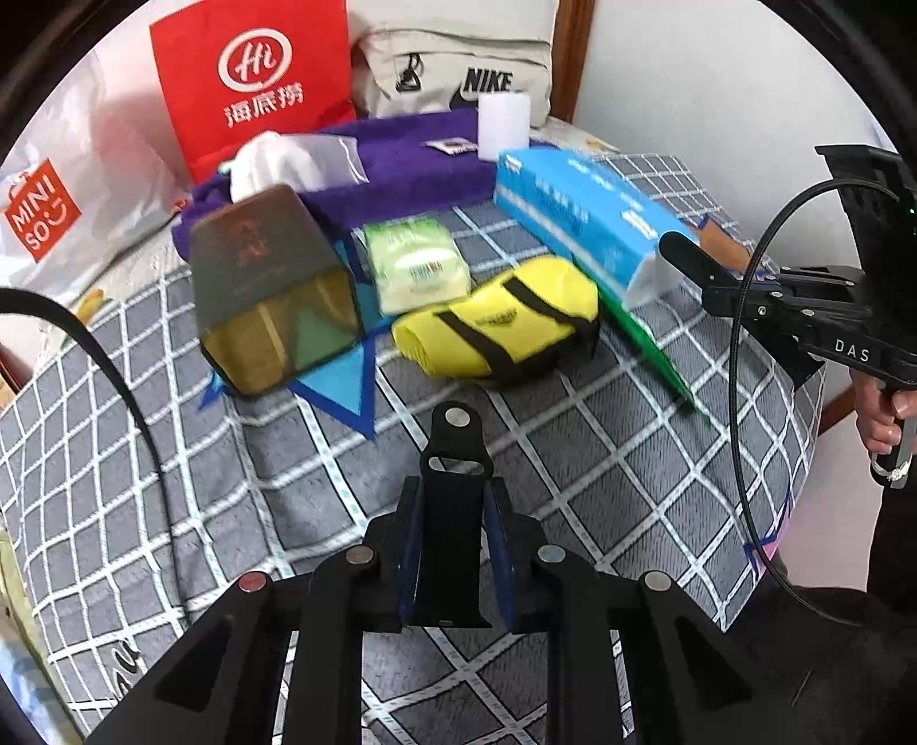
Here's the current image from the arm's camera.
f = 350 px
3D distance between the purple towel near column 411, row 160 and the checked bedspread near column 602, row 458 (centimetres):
35
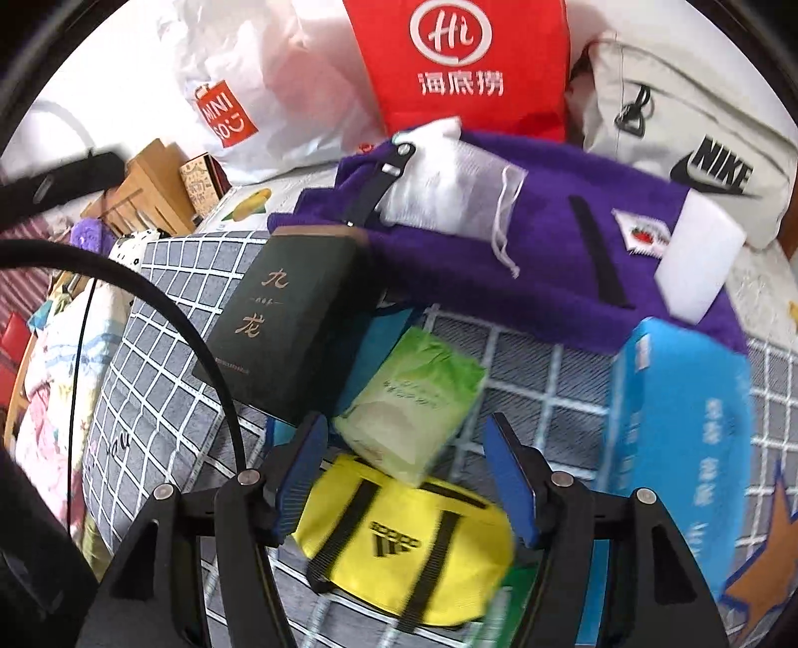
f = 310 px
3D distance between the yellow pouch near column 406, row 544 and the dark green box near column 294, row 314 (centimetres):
13
